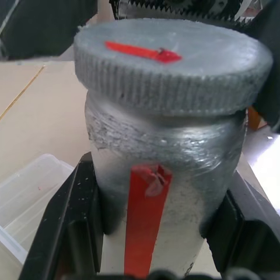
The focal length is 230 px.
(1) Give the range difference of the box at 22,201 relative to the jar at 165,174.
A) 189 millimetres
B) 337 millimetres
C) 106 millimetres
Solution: A
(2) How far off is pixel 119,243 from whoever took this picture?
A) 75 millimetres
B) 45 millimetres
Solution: A
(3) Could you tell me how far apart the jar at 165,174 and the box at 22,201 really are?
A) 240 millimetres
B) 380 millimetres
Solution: A
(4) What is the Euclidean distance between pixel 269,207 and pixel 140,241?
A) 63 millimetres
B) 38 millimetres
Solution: B
